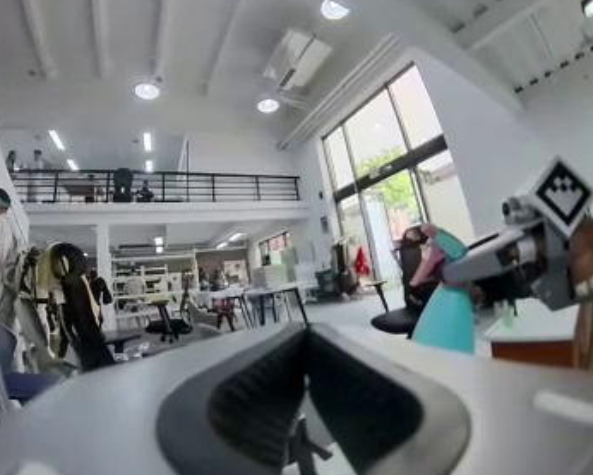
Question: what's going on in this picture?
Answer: it's a wrist-camera view of a bright, high-ceilinged workshop or office with a mezzanine, tall windows, desks and chairs, and another gripper next to a teal object on the right.

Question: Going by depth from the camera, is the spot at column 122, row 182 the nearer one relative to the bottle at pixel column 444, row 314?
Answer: No.

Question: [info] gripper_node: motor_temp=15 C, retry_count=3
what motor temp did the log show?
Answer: the log showed a motor temp of 15 c.

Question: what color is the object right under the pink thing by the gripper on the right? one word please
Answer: teal

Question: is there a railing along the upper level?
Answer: yes, a black one

